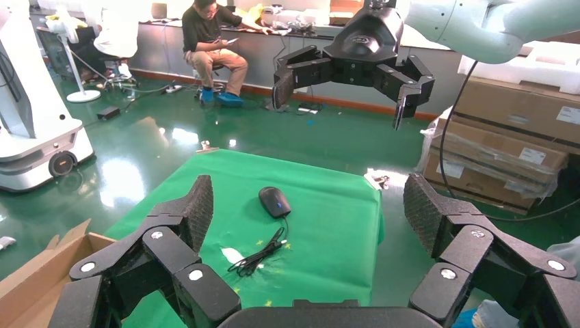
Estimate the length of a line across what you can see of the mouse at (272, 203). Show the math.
True size ≈ 5.8 cm
Endpoints: (265, 209), (284, 195)
Size in the image = sqrt((284 - 265)^2 + (209 - 195)^2) = 24 px
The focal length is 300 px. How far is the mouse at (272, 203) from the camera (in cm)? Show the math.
Distance from the camera = focal length * true size / size in the image = 300 * 5.8 / 24 = 72.5 cm
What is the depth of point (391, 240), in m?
1.750
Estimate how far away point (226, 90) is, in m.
3.401
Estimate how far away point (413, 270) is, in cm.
157.4
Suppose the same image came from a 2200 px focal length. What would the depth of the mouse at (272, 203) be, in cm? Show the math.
Distance from the camera = focal length * true size / size in the image = 2200 * 5.8 / 24 = 531.7 cm
